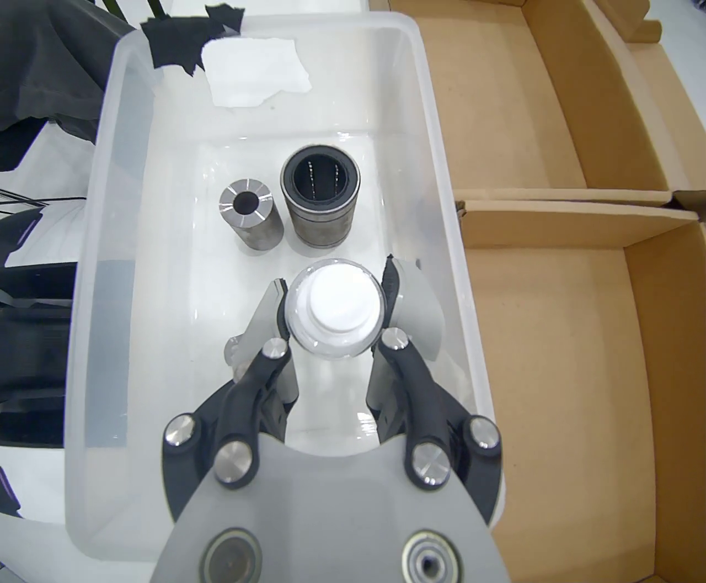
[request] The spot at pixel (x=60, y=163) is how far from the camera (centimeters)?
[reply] 82.7 centimeters
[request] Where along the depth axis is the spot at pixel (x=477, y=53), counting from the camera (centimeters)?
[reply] 27.8 centimeters
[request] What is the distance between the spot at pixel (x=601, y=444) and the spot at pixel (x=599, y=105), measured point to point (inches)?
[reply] 12.3 inches
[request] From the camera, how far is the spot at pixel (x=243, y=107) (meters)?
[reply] 0.217 meters
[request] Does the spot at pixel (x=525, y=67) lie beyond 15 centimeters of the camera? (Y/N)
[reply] Y
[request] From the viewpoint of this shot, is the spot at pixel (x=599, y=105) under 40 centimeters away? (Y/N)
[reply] Y
